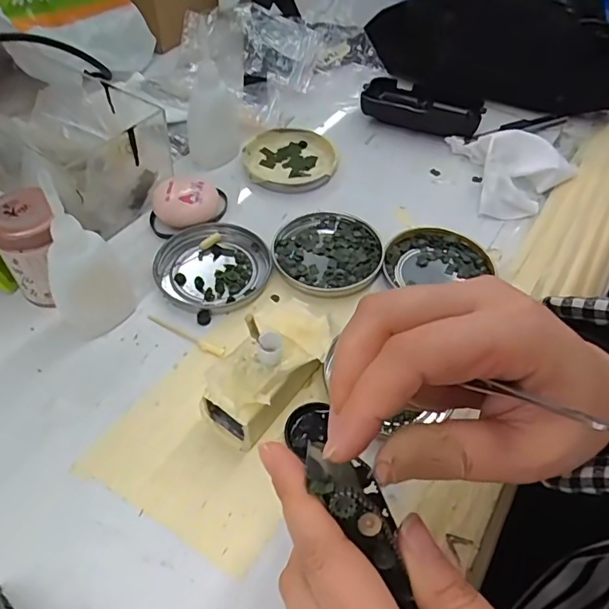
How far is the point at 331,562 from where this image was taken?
0.16 m

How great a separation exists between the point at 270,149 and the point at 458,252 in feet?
0.63

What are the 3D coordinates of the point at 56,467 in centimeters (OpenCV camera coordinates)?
(-13.2, 8.7, 27.0)

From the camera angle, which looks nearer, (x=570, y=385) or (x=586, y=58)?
(x=570, y=385)

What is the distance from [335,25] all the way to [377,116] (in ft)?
0.62

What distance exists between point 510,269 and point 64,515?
1.068 feet

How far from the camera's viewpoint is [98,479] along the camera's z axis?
0.873 ft

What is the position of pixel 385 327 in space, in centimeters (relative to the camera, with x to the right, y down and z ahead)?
(2.8, 0.8, 17.4)

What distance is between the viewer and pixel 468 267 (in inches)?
14.46

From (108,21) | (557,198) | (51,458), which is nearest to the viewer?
(51,458)

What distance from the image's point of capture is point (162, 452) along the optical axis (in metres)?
0.28

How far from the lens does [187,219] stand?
14.77 inches

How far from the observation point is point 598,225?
0.41 m

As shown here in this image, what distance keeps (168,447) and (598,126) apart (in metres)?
0.50

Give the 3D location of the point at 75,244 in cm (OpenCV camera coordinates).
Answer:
(-12.5, -3.3, 27.8)

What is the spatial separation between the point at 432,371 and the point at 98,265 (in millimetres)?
213

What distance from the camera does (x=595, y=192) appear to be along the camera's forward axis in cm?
42.9

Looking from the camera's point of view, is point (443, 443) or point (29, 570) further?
point (29, 570)

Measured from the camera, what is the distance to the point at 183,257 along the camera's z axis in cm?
36.7

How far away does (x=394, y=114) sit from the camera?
0.47 metres

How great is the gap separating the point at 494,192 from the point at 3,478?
385mm

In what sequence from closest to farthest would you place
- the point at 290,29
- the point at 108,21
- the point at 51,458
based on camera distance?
1. the point at 51,458
2. the point at 108,21
3. the point at 290,29

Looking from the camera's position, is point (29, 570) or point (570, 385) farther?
point (29, 570)
